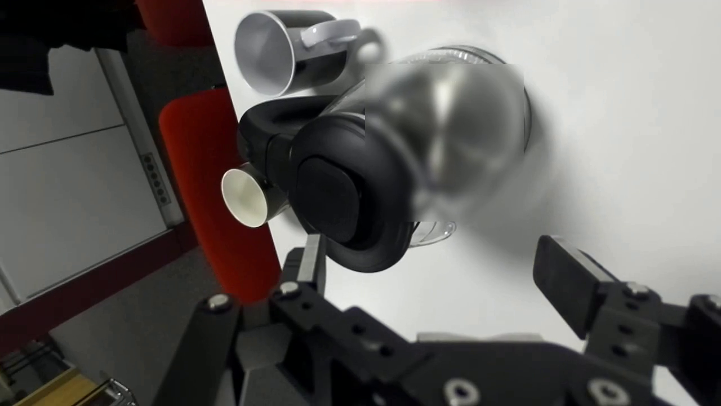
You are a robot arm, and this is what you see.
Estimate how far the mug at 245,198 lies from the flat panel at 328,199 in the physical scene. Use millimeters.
352

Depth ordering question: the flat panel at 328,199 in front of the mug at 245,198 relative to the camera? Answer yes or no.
yes

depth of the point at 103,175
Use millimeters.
1871

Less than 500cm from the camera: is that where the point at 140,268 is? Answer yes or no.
yes

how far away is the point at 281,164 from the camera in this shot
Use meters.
0.278

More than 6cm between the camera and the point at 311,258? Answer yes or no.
yes

